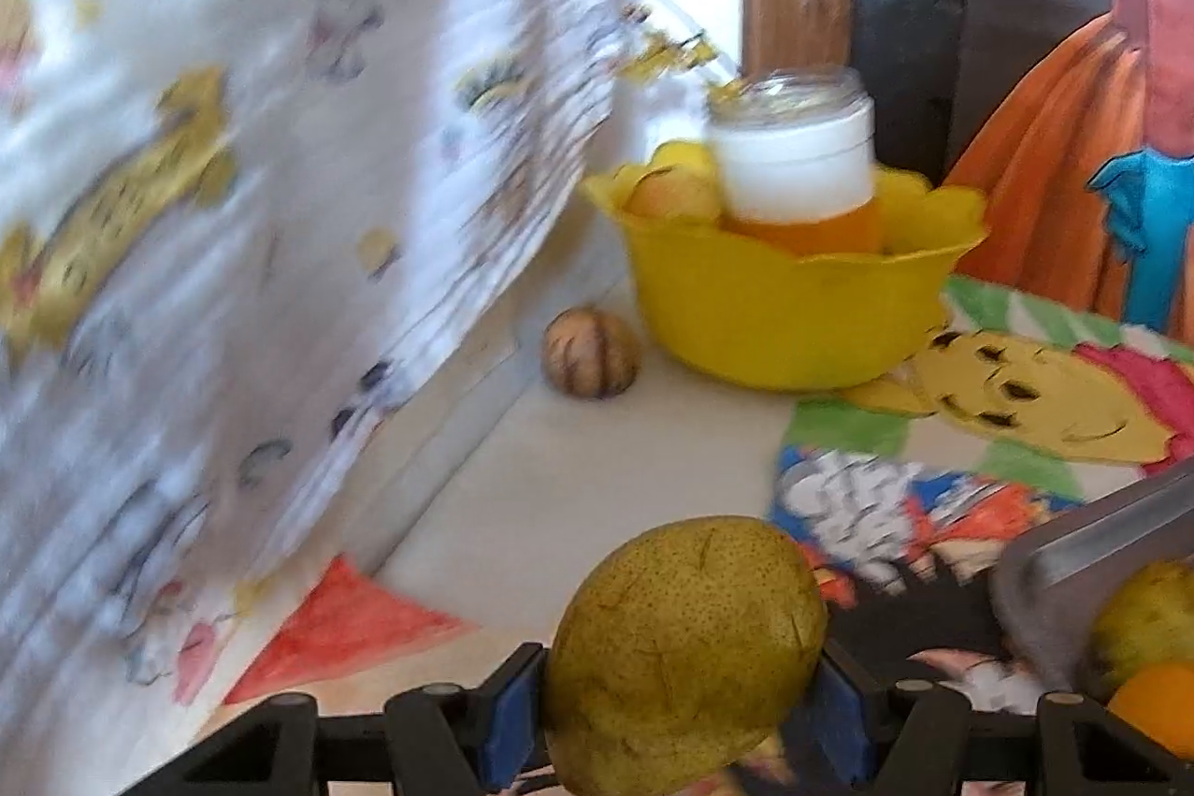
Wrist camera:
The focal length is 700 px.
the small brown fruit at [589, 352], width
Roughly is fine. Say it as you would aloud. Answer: Fifty-one millimetres.
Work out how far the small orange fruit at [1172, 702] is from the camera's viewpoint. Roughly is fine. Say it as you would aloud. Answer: One hundred eighteen millimetres.
